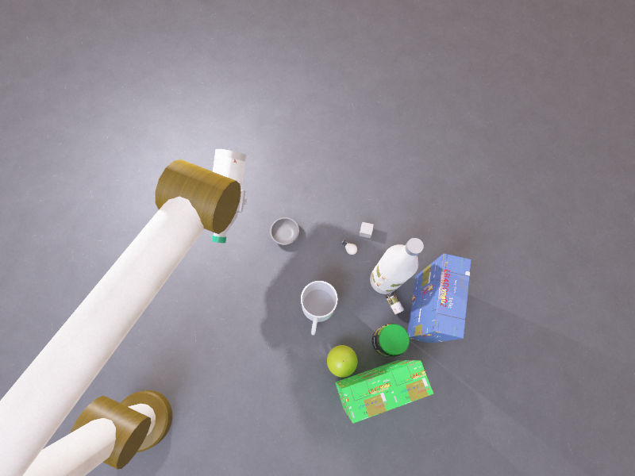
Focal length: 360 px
Measure the straight-line distance from the bottle at pixel (x=396, y=266) to the block at pixel (x=366, y=230). Answer: 236mm.
The box at pixel (x=440, y=301) — depth? Answer: 722mm.
Depth of pixel (x=365, y=66) from the viewer? Answer: 1176mm.
